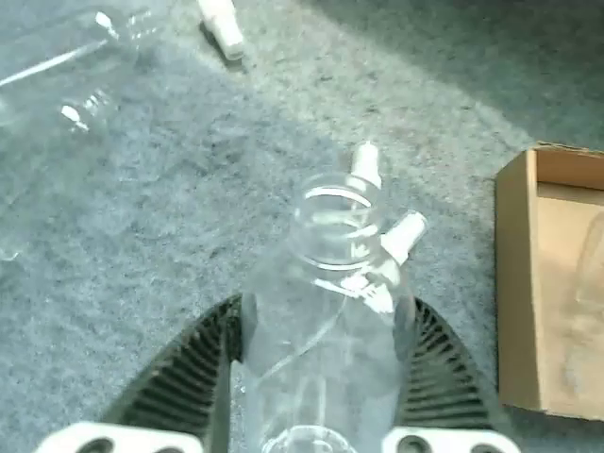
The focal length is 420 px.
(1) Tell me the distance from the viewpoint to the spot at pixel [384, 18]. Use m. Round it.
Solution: I'd say 0.32 meters.
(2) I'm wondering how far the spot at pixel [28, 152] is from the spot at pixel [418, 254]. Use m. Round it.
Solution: I'd say 0.25 meters.
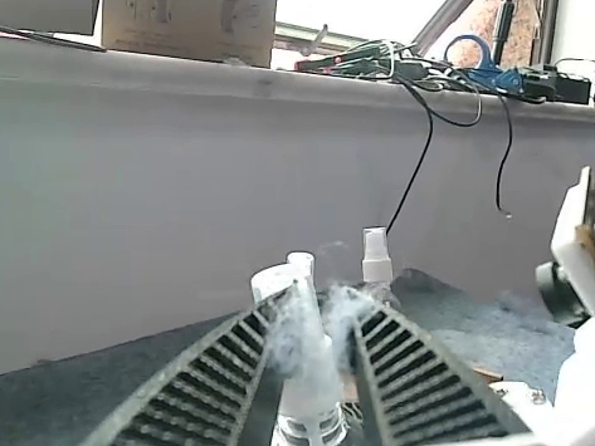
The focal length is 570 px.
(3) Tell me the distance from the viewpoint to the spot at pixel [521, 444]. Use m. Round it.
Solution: I'd say 0.08 meters.
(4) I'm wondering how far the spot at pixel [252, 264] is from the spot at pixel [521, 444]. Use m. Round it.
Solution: I'd say 0.57 meters.
